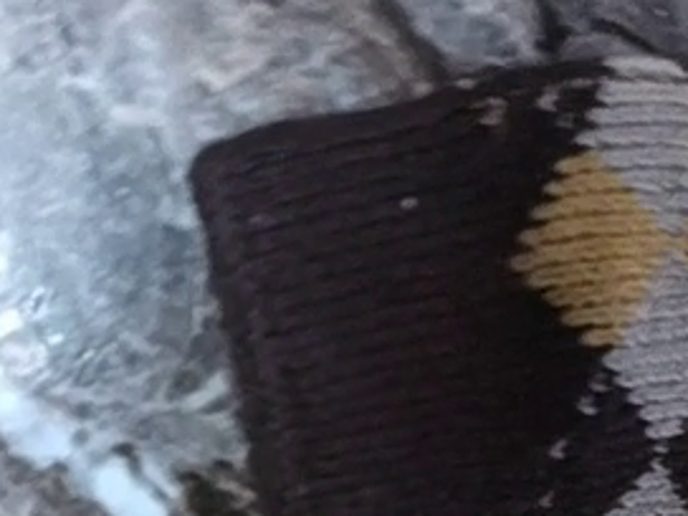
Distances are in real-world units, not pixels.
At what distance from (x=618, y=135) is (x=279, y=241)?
30 millimetres

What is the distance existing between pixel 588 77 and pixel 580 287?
1.8 centimetres

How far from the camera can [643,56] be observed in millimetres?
75

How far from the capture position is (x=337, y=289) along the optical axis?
73mm

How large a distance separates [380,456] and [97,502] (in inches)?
1.09

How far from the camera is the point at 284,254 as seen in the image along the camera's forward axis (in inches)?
2.87

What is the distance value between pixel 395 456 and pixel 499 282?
0.018m

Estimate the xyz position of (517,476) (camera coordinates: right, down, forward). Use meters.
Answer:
(0.016, 0.020, 0.075)

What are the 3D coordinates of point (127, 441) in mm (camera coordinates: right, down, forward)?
(-20, 17, 78)

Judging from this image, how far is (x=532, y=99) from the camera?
7.0 cm

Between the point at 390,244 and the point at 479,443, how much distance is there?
0.019 meters

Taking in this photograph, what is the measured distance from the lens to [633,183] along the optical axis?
7.1cm

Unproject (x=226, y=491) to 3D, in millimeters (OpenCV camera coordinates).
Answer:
(-11, 22, 80)

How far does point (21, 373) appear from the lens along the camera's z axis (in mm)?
75

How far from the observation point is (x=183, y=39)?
0.235 feet

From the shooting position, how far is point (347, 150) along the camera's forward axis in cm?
7.1

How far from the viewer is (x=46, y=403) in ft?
0.250
